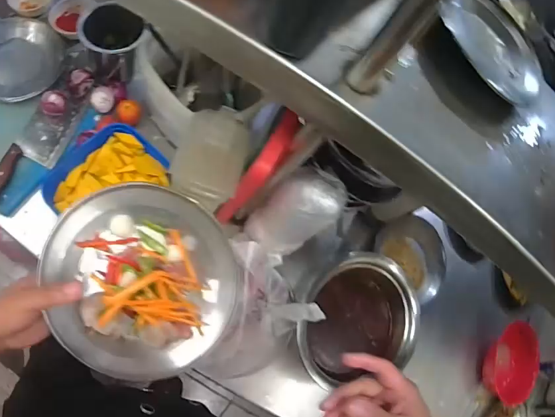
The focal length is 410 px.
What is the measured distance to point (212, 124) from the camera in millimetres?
570

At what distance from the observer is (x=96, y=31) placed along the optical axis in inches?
27.66

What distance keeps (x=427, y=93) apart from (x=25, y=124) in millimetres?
679

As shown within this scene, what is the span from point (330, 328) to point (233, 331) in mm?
214

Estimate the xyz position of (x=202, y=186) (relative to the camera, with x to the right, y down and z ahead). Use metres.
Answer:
(-0.105, -0.030, 0.564)

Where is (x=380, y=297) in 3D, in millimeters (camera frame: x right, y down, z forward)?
(216, 182, 808)

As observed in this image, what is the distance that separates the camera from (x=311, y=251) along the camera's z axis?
82.6 cm

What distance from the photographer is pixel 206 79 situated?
2.355 feet

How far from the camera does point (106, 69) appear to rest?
0.715 metres

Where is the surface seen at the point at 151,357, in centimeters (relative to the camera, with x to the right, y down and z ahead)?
(-12.1, 15.8, 39.2)

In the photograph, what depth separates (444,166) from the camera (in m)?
0.381

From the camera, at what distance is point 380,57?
0.328 meters

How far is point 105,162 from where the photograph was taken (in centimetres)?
66.5

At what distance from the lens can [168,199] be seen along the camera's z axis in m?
0.415

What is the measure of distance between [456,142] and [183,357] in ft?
1.166
